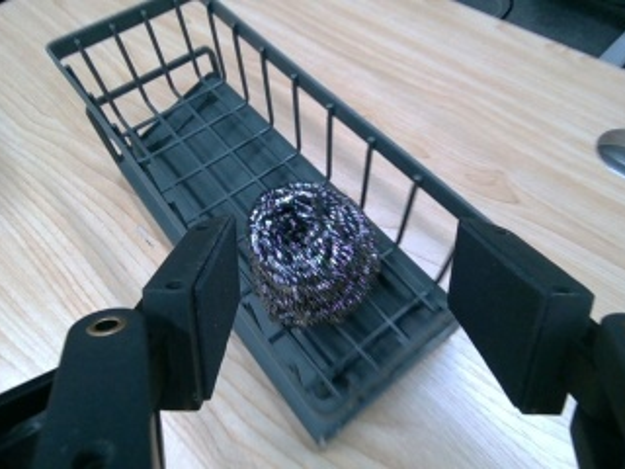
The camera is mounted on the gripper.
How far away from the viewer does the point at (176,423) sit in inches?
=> 8.7 inches
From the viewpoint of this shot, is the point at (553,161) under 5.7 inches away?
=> no
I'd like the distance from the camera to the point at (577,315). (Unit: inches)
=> 2.8 inches
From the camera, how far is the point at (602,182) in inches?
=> 11.2 inches
